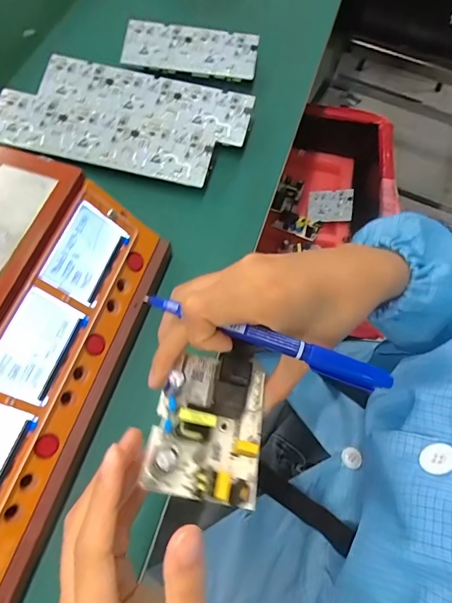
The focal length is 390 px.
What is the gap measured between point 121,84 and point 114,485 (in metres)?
0.43

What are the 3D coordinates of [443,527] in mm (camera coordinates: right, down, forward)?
(106, 110, 189)

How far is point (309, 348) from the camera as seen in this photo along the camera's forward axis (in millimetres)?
208

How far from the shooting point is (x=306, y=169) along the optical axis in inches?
31.26

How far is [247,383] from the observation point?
0.23 meters

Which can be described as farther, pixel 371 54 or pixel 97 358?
pixel 371 54

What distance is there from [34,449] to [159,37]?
46.4 centimetres

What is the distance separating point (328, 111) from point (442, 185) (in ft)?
3.09

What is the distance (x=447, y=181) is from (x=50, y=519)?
1.56 metres

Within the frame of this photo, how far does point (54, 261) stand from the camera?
29.1 centimetres

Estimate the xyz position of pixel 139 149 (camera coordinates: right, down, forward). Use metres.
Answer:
(-0.091, -0.159, 0.405)

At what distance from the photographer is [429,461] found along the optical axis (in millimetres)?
224

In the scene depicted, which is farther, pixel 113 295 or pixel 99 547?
pixel 113 295

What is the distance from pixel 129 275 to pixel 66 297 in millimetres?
61

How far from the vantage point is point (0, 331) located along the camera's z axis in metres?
0.26

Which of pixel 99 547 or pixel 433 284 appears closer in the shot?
pixel 99 547

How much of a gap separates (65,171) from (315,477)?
368mm

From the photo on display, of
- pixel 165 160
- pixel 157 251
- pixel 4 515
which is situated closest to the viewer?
pixel 4 515

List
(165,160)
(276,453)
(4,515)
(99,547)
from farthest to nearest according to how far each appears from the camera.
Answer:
(276,453) → (165,160) → (4,515) → (99,547)

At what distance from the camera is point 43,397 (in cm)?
28.1

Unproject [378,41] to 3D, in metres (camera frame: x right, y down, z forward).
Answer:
(0.338, -0.578, 0.860)

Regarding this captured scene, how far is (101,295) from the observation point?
31.7 cm

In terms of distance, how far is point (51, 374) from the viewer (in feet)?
0.94
